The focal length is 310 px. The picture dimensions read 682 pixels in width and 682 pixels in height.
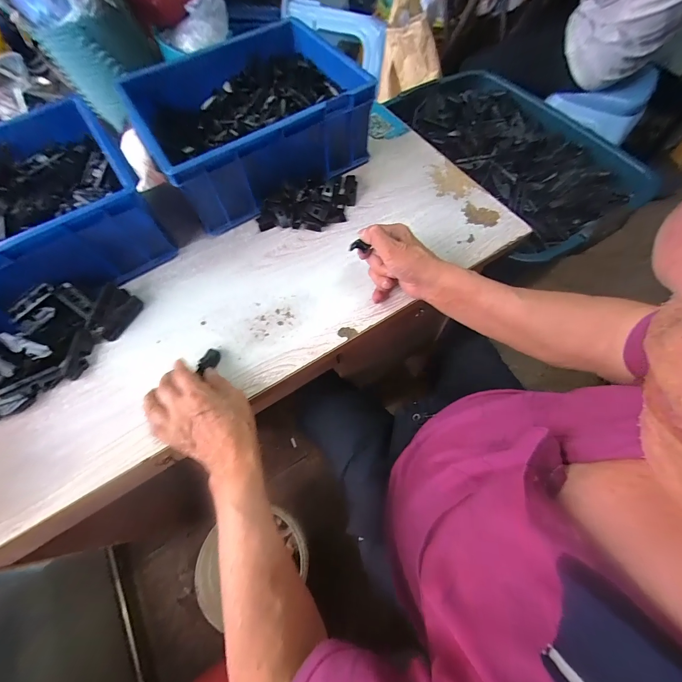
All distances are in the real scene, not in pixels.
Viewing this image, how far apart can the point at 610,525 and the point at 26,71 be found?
2.185 m

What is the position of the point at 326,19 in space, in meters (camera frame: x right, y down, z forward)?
(-0.074, -1.605, 1.572)

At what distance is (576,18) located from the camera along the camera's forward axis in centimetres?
94.1

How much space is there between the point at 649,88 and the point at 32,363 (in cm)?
189.9

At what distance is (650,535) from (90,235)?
59.0 centimetres

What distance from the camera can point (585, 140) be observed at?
0.667m

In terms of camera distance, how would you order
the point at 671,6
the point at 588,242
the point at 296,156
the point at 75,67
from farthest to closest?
the point at 75,67
the point at 671,6
the point at 588,242
the point at 296,156

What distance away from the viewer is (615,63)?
3.110 ft

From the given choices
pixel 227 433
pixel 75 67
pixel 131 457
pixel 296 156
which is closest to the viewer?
pixel 227 433

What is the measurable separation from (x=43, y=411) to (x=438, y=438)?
20.35 inches

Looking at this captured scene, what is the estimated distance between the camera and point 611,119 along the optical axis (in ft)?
3.722

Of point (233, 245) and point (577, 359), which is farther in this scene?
point (233, 245)

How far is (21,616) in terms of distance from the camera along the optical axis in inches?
33.21

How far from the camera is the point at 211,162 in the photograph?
16.85 inches

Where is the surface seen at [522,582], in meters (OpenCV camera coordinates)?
(0.100, 0.134, 0.174)

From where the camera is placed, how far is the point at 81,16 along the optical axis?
1098 mm

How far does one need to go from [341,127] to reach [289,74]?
0.591 feet

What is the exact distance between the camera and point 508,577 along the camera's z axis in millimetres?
182

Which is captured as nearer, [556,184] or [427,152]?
[427,152]

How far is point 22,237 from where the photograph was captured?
1.237ft

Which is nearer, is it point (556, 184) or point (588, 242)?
point (588, 242)

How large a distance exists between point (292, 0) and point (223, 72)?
1715mm

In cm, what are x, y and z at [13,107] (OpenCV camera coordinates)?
(-140.9, -100.5, 135.5)
